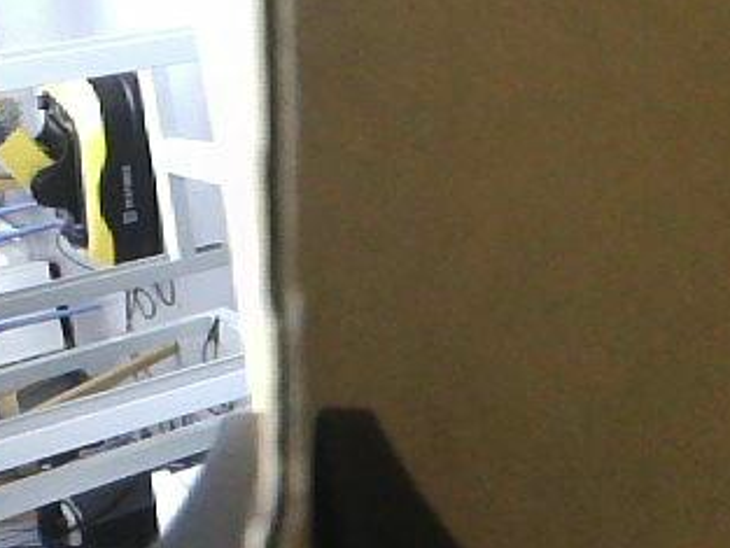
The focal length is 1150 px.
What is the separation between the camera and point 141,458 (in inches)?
80.13

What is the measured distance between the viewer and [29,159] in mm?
3533

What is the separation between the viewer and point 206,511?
95 mm

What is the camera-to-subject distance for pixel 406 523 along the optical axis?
0.094 metres

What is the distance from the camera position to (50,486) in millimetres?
1938

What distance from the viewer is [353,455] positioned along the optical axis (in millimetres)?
105

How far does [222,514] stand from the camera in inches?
3.75

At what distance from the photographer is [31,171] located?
3554mm

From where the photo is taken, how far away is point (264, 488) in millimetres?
99
